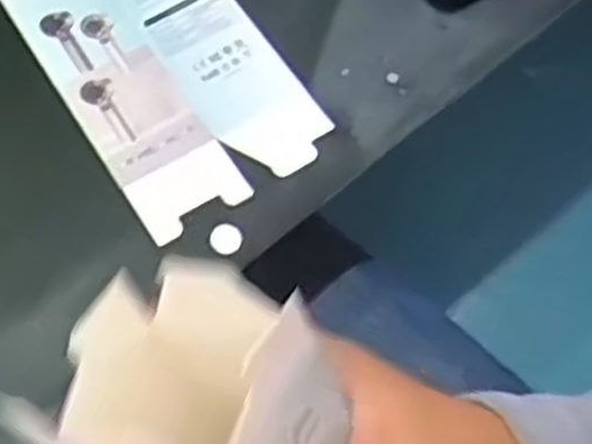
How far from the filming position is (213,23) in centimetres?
48.7

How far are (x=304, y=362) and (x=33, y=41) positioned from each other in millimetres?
277

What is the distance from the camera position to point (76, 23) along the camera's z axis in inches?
18.80

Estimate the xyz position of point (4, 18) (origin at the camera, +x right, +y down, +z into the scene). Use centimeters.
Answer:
(-16.7, -11.6, 47.3)

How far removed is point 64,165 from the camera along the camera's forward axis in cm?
45.2

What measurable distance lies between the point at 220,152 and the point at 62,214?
3.52 inches

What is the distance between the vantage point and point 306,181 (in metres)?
0.467

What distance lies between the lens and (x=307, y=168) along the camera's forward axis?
46.9cm

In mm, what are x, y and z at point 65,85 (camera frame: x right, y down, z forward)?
(-125, -74, 461)

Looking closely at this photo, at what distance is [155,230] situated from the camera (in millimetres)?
440

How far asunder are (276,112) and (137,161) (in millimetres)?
80

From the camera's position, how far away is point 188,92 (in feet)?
1.560

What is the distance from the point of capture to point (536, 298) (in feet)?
6.080

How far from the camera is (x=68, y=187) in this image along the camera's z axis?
450mm

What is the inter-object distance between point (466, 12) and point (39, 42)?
0.243 m

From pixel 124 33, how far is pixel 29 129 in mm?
77

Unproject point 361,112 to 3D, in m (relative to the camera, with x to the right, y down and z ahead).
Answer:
(0.032, -0.060, 0.489)
